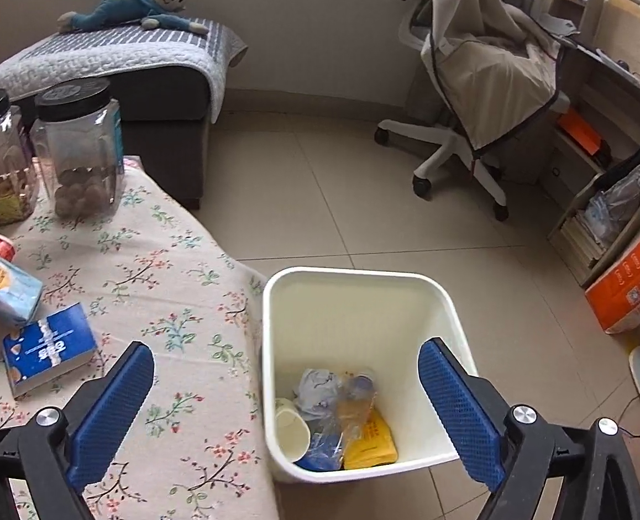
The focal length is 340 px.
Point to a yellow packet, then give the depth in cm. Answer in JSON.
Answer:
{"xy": [373, 445], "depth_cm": 44.1}

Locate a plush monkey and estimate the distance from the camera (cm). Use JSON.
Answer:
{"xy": [144, 5], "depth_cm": 61.4}

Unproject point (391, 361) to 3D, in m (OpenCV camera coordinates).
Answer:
(0.106, 0.148, 0.481)

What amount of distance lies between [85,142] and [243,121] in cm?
94.1

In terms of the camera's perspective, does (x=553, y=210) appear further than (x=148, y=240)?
Yes

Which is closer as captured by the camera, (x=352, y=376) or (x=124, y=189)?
(x=124, y=189)

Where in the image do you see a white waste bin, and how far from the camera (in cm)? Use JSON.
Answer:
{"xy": [349, 306], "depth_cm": 41.8}

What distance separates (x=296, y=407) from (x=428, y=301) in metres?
0.25

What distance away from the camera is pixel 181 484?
20.1cm

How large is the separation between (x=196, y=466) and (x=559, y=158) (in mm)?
1798

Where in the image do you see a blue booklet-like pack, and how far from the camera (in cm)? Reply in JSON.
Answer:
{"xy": [50, 351], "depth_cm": 22.0}

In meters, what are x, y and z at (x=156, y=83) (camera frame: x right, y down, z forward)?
(-0.287, -0.318, 0.500)

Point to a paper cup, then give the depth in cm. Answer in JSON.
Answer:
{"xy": [292, 431], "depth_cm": 41.7}

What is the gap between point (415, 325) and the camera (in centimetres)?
43.1

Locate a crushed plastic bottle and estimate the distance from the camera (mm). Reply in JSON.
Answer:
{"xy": [357, 400], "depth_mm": 498}

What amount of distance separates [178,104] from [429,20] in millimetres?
869

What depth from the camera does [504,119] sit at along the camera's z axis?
740mm

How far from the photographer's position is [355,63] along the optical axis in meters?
1.18

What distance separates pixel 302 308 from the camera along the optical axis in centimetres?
40.3

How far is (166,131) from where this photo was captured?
1.929 ft

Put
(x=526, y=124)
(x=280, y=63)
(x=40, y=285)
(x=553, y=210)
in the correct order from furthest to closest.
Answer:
(x=553, y=210), (x=280, y=63), (x=526, y=124), (x=40, y=285)

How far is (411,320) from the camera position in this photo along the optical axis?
17.03 inches

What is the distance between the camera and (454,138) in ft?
3.61
